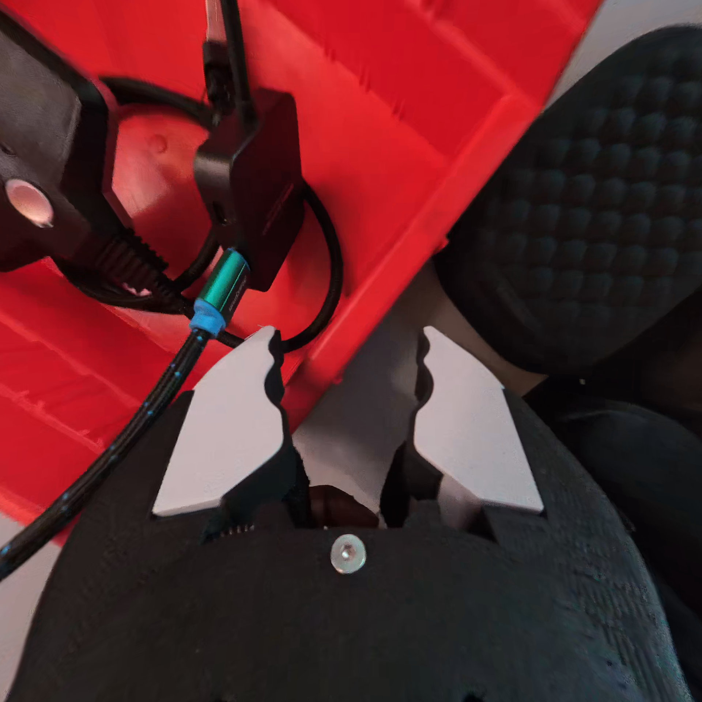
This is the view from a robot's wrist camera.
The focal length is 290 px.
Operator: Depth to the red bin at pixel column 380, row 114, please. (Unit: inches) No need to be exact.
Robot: 6 inches
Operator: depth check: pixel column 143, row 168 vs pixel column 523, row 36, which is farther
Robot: pixel column 143, row 168
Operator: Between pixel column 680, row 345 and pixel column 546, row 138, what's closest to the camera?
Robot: pixel column 546, row 138
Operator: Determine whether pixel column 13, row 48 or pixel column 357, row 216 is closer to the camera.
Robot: pixel column 13, row 48
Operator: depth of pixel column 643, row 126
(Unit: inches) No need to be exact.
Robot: 6 inches
